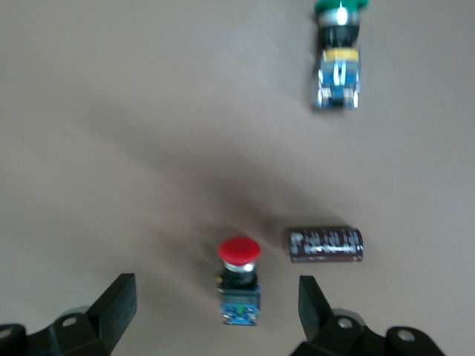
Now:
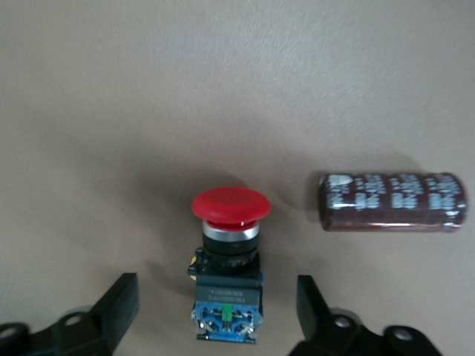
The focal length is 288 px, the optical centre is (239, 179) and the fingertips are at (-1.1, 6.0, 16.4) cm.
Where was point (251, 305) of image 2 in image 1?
[253, 304]
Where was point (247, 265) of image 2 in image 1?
[249, 282]
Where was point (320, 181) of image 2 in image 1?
[288, 234]
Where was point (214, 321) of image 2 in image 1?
[232, 313]
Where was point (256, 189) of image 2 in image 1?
[253, 238]
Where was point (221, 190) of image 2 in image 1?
[233, 241]
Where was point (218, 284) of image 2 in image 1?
[234, 293]
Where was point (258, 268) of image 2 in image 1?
[256, 284]
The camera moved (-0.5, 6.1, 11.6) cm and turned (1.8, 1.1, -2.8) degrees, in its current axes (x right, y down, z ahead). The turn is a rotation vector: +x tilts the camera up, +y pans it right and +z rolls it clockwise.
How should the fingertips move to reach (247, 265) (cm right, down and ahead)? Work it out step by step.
In image 1: (249, 282)
Lens distortion: small, but the point shifts too little to triangulate reliably
Estimated depth ≈ 14.4 cm
Right of the camera = (x - centre x) × depth / focal length = (247 - 239) × 14.4 / 288 = 0.4 cm
Down from the camera = (y - centre y) × depth / focal length = (265 - 179) × 14.4 / 288 = 4.3 cm
Offset = (right, down, depth) - fingertips = (0.4, 4.3, 14.4) - (-1.1, 6.0, 16.4) = (1.5, -1.7, -2.0) cm
Would closing now pinch that exact spot? no
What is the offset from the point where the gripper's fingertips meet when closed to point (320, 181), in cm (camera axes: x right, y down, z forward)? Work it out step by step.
In image 1: (288, 234)
Lens distortion: small
Corrected for the turn = (288, 234) rotated by (-1.8, -1.1, 2.8) degrees = (280, 245)
Disparity in y = 245 - 181 = 64 px
Pixels from centre = 245 - 179 = 66 px
Depth = (focal length × move down - pixels from centre × move ahead) / disparity = (288 × 6.1 - 66 × 11.6) / 64 = (1756.8 - 765.6) / 64 = 991.2 / 64 = 15.5 cm
Right of the camera = (x - centre x) × depth / focal length = (320 - 239) × 15.5 / 288 = 4.4 cm
Down from the camera = (y - centre y) × depth / focal length = (181 - 179) × 15.5 / 288 = 0.1 cm
Offset = (right, down, depth) - fingertips = (4.4, 0.1, 15.5) - (-1.1, 6.0, 16.4) = (5.5, -5.9, -0.9) cm
Would closing now pinch that exact spot? no
